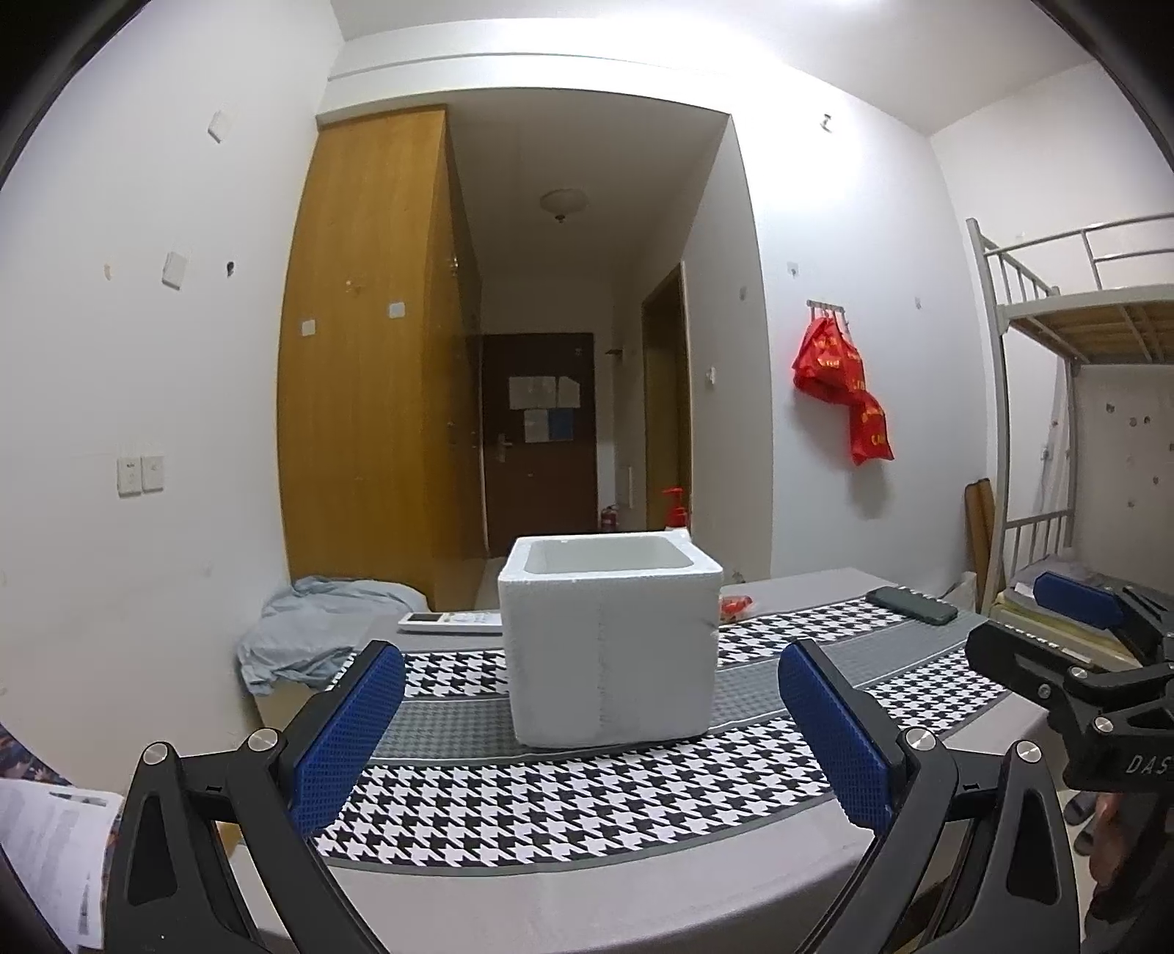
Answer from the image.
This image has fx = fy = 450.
- Would shoving the grey cloth seen at 303,634 rightward bring it closer to the middle of the picture?
- yes
- If the camera swivels sideways, in which direction, right or left, is the black phone lost before it is ever centred?
- left
